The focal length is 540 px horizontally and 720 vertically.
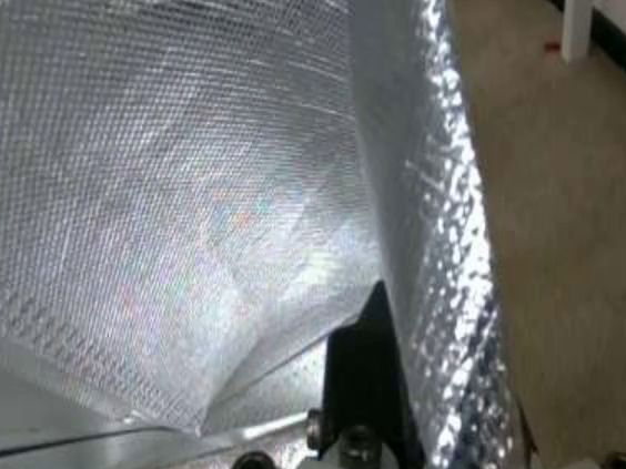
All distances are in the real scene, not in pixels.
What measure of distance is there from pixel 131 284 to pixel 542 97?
3.544ft

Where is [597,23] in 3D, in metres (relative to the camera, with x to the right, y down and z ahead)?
(0.609, -0.338, 1.129)

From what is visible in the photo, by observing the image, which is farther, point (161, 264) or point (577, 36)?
point (577, 36)

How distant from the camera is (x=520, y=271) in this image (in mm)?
843

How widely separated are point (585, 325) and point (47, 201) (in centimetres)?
77.8

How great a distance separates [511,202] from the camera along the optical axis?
937 mm

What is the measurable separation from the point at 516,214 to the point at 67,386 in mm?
861

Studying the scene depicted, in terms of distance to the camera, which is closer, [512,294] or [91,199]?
[91,199]

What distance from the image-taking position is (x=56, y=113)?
143mm

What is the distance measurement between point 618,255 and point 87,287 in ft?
2.83

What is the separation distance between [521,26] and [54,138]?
127.7 cm

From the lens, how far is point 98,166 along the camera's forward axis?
150 millimetres

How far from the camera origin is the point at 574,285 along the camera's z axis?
31.68 inches

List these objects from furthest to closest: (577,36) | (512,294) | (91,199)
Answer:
(577,36)
(512,294)
(91,199)

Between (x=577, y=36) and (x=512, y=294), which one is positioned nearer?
(x=512, y=294)

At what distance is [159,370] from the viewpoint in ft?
0.60

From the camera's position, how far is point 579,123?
3.341 feet

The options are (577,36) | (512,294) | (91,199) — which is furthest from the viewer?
(577,36)

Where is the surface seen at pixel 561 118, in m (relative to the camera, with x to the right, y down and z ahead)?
(0.489, -0.172, 1.038)

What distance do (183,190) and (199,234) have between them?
0.01m

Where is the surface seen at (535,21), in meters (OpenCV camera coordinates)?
(0.517, -0.369, 1.238)

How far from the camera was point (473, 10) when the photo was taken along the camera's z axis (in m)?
1.32

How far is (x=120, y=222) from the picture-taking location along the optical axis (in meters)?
0.16
